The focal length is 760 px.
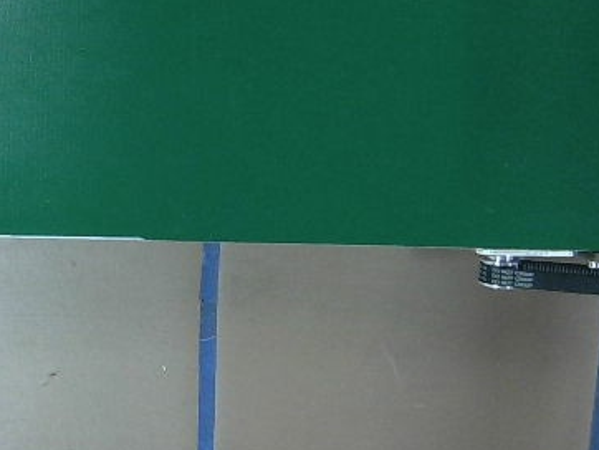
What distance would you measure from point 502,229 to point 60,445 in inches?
11.28

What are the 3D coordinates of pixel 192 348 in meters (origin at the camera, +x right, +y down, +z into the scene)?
(-0.063, 0.073, 0.452)

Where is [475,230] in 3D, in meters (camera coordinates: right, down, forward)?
(0.084, 0.003, 0.377)

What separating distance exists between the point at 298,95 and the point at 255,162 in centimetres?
3.7

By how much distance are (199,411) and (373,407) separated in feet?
0.34

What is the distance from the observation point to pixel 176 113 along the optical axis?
13.93 inches

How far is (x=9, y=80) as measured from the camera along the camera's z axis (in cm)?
34.4

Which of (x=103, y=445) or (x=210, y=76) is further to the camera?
(x=103, y=445)

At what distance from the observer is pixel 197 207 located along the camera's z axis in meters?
0.36

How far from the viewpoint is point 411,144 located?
0.37m

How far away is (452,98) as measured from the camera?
1.196 ft

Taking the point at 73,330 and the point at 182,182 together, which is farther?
the point at 73,330

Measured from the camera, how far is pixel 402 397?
46.9 centimetres

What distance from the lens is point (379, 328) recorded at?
0.46 meters

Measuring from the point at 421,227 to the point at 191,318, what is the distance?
0.500 ft

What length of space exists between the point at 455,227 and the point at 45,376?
0.831 feet

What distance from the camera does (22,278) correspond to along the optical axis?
1.426ft

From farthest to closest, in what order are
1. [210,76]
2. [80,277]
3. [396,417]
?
1. [396,417]
2. [80,277]
3. [210,76]

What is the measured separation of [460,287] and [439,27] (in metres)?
0.17

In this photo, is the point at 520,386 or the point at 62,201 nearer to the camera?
the point at 62,201

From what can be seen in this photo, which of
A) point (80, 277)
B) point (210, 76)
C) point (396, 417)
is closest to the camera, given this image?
point (210, 76)

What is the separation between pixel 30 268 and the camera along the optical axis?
0.43 m

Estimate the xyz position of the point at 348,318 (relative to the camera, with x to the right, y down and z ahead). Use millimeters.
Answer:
(28, 55, 457)
